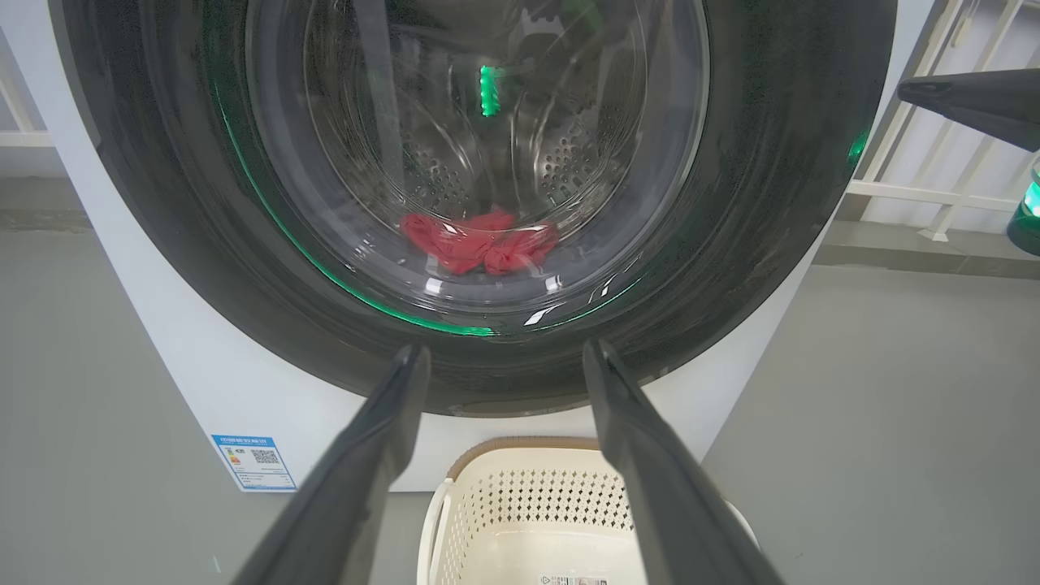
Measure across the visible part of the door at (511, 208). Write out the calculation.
Actual size ≈ 47.0 cm
Edges: (129, 208), (834, 208)
Size in the image = 834 - 129 = 705 px
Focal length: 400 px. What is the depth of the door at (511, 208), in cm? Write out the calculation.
Depth = focal length × actual size / size in the image = 400 × 47.0 / 705 = 26.7 cm
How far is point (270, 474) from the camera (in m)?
0.479
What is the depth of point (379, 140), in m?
0.333
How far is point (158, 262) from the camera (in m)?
0.307
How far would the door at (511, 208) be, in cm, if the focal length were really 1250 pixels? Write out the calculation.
Depth = focal length × actual size / size in the image = 1250 × 47.0 / 705 = 83.3 cm
